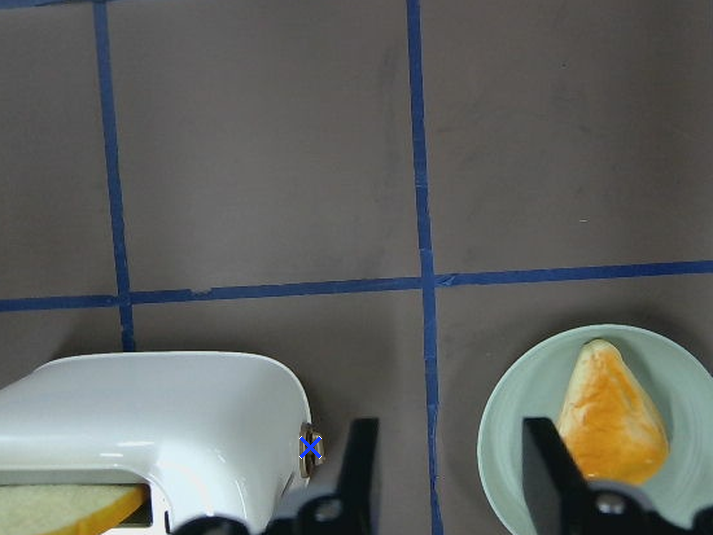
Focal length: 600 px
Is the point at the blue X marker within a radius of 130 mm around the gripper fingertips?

no

